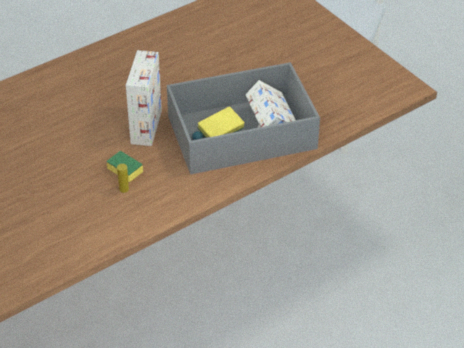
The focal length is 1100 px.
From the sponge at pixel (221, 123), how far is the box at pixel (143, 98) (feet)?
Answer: About 0.8 ft.
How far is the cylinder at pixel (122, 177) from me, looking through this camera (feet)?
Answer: About 9.8 ft.
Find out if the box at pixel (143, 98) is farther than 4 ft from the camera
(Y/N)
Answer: Y.
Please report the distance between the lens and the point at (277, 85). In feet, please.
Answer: About 10.8 ft.
